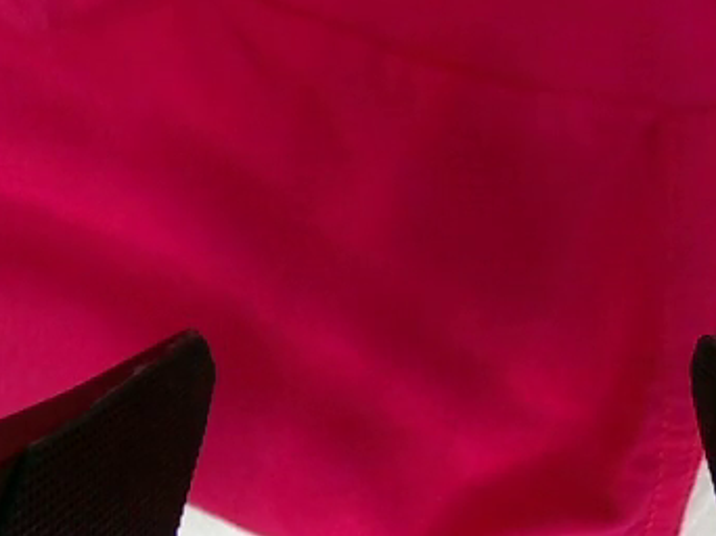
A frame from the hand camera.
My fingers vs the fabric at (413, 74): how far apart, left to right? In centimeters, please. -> left: 0.7
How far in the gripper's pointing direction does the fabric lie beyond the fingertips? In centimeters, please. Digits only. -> 5.1
